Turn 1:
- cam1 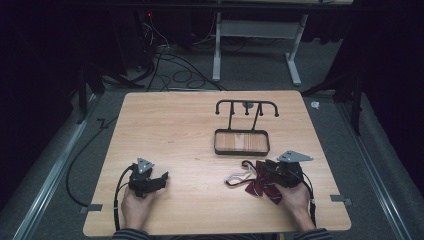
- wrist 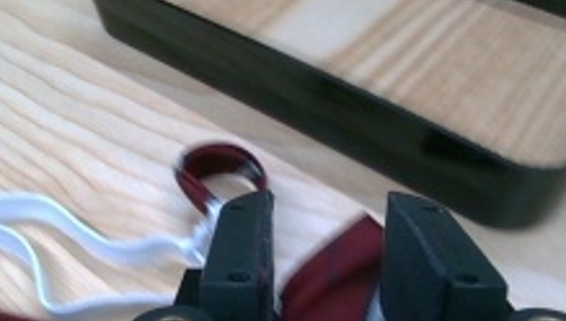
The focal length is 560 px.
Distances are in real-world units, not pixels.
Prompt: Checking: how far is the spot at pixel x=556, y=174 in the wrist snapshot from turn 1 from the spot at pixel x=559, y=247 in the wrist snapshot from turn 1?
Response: I'd say 30 millimetres.

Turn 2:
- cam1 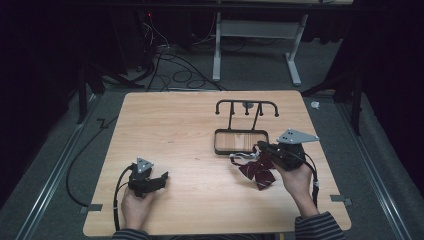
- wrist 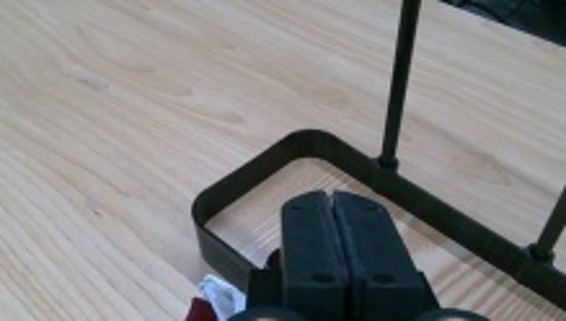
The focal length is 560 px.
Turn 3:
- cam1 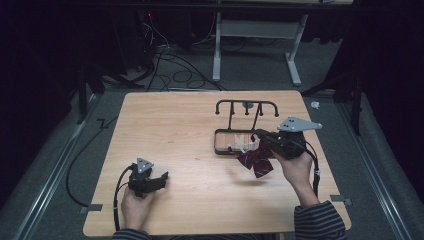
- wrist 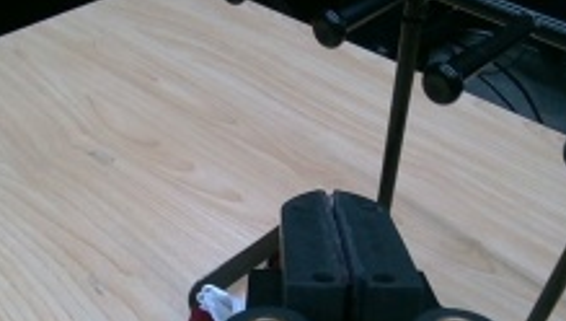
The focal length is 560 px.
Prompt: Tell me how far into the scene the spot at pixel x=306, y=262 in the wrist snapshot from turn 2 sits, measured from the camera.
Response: Estimated at 86 millimetres.

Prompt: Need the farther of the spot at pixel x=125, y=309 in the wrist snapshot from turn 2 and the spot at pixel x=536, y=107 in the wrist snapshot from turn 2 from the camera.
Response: The spot at pixel x=536, y=107 in the wrist snapshot from turn 2 is the farther one.

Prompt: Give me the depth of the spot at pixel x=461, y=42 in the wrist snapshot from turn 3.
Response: 1854 millimetres.

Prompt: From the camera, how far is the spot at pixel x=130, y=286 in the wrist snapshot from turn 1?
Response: It's roughly 162 millimetres from the lens.

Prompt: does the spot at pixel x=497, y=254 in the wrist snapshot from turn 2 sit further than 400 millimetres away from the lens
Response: No

